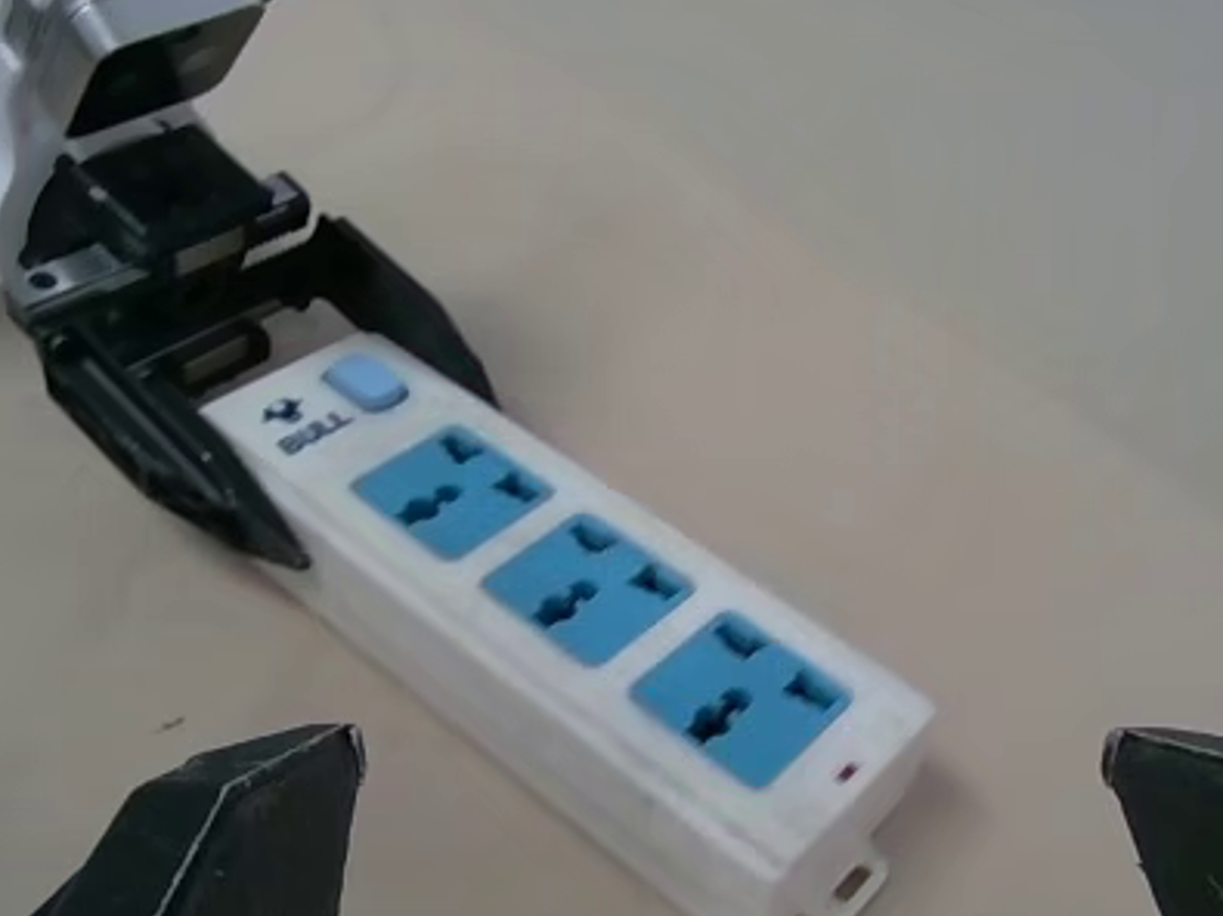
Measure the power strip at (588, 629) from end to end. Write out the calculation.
Actual span ≈ 18.8 cm
Endpoints: (273, 373), (887, 873)
Apparent span = sqrt((887 - 273)^2 + (873 - 373)^2) = 792 px
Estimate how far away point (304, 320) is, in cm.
33.2
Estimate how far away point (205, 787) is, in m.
0.078
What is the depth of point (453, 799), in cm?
26.6
